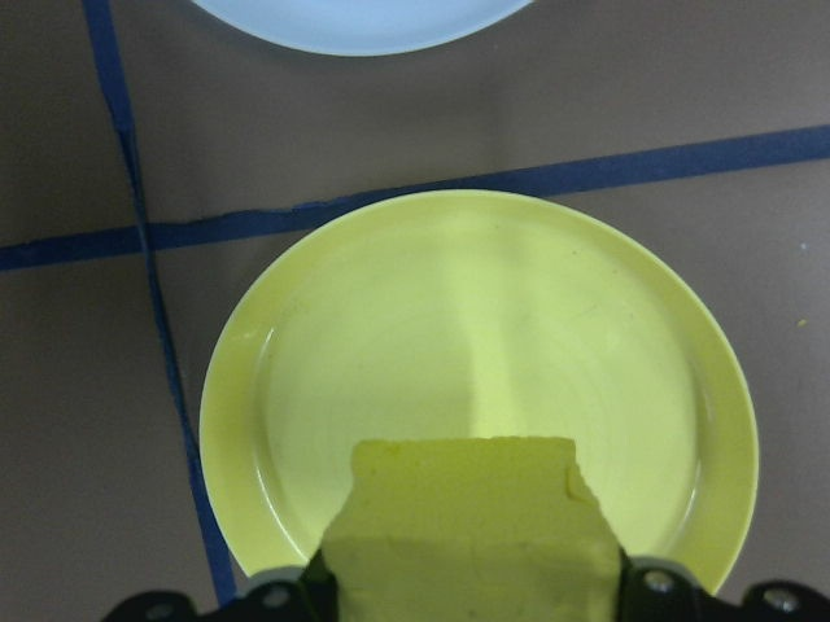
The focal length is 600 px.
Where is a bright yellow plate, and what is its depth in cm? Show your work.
Pixel: (454, 311)
Endpoints: (207, 376), (747, 395)
Size in the image = sqrt((747 - 207)^2 + (395 - 376)^2) = 540 px
Physical size: about 19.7 cm
Distance = focal length * physical size / size in the image = 600 * 19.7 / 540 = 21.9 cm
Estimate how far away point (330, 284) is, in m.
0.225
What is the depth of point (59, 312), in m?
0.250
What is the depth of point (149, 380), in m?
0.250
